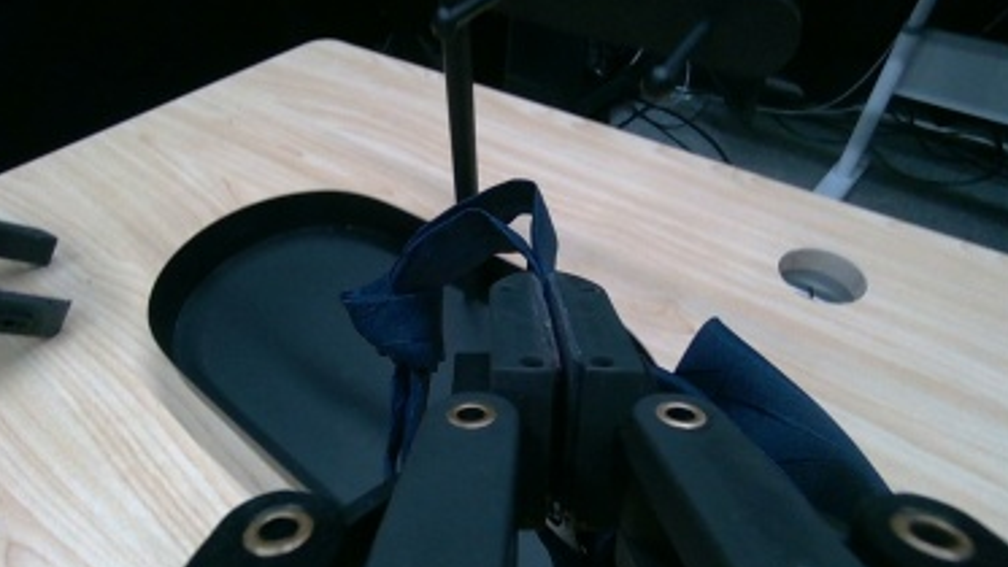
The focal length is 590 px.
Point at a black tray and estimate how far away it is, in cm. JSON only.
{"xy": [249, 322], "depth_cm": 33.6}
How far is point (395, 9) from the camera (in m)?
1.387
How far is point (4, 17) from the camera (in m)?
0.769
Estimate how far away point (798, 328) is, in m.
0.325
